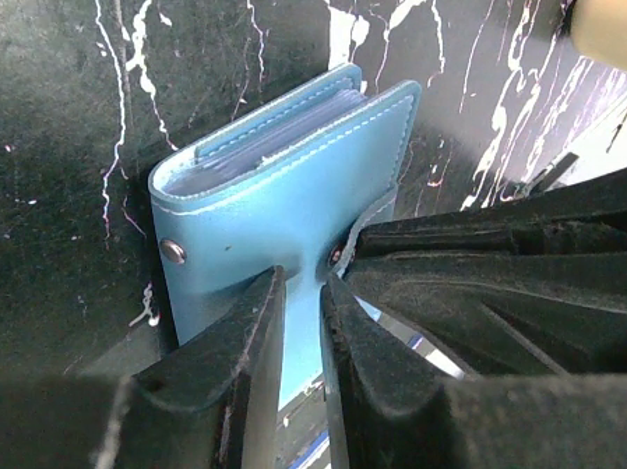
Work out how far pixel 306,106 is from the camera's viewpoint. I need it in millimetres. Roughly 138 mm.
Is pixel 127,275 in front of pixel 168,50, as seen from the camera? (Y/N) N
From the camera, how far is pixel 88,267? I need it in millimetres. About 114 mm.
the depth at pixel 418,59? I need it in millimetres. About 180 mm.
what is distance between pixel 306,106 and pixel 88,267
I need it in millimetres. Approximately 65 mm.
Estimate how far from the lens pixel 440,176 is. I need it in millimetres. About 257 mm from the camera.
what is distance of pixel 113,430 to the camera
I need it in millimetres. About 36 mm from the camera.
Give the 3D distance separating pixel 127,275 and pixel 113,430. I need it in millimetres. 93 mm
